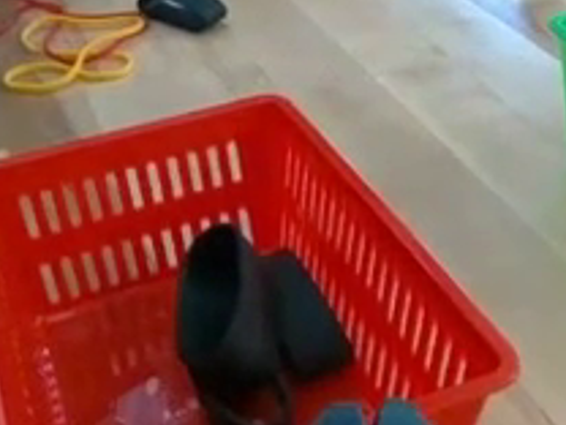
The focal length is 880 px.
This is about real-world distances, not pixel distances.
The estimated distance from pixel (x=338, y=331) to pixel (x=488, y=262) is 3.1 inches.
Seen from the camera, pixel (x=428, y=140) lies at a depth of 15.3 inches.
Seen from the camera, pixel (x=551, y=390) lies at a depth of 10.2 inches.
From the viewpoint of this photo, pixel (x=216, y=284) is 10.2 inches away.
